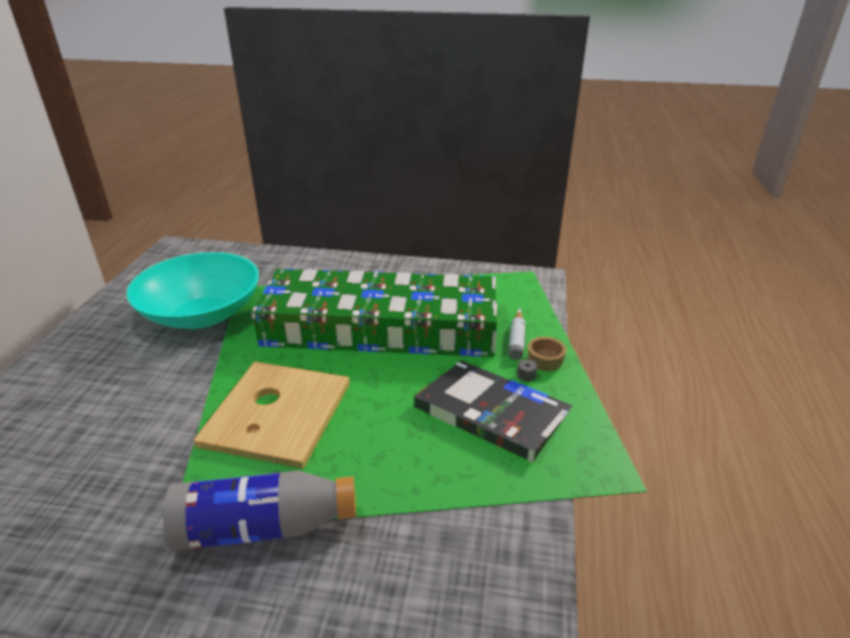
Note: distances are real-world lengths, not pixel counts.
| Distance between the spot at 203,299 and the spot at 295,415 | 10.2 inches |
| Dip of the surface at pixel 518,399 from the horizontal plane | 9° |
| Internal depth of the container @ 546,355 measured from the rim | 0.5 inches |
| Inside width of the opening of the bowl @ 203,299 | 5.5 inches |
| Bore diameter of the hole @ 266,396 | 1.0 inches |
